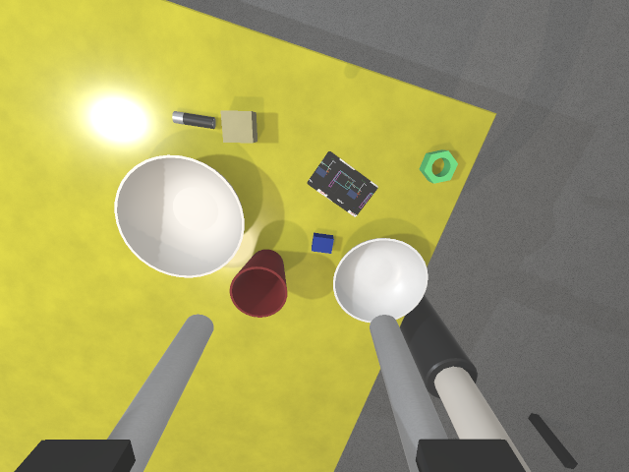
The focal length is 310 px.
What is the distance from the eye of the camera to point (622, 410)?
5.921ft

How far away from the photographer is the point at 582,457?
1933 mm

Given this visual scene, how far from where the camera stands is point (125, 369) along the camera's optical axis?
52.3 centimetres

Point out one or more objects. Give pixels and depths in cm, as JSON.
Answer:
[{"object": "bowl", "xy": [179, 215], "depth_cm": 43.2}, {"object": "card", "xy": [342, 184], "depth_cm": 42.5}, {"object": "battery", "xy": [194, 120], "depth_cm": 38.1}, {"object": "cube", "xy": [239, 126], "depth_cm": 36.4}, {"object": "block", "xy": [322, 243], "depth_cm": 43.5}, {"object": "nut", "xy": [445, 170], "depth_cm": 41.2}]

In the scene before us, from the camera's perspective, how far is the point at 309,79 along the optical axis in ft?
1.25

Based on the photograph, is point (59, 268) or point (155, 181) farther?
point (59, 268)

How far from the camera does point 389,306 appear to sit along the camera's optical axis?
18.39 inches

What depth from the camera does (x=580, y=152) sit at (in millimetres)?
1303

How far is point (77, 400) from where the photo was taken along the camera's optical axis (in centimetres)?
54.4

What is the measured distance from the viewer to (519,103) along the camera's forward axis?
4.048 ft

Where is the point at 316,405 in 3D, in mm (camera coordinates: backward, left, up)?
(-559, -4, -310)

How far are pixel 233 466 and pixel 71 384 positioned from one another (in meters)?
0.34

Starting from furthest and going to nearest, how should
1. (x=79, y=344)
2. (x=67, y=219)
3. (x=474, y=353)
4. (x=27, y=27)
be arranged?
1. (x=474, y=353)
2. (x=79, y=344)
3. (x=67, y=219)
4. (x=27, y=27)

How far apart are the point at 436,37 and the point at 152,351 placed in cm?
135.0

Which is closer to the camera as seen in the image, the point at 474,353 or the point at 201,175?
the point at 201,175

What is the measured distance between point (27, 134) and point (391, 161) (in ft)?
1.57

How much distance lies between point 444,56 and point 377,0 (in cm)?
32.2

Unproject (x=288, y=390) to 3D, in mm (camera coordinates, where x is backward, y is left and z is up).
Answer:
(-546, 46, -276)
